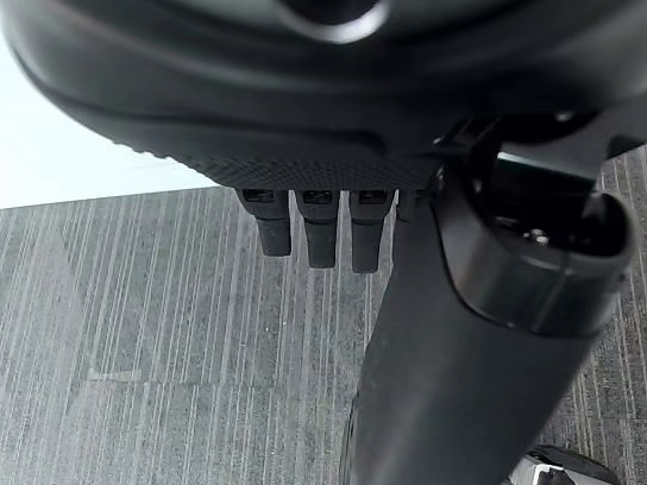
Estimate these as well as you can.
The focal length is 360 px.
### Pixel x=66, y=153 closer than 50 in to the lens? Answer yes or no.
Yes.

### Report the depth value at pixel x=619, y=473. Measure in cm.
Around 42.5 cm.

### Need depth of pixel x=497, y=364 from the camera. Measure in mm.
Around 57 mm.

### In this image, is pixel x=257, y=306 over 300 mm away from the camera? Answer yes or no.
Yes.

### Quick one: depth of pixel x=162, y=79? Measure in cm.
Around 5.3 cm.

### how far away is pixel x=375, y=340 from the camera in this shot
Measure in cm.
Around 8.6 cm.

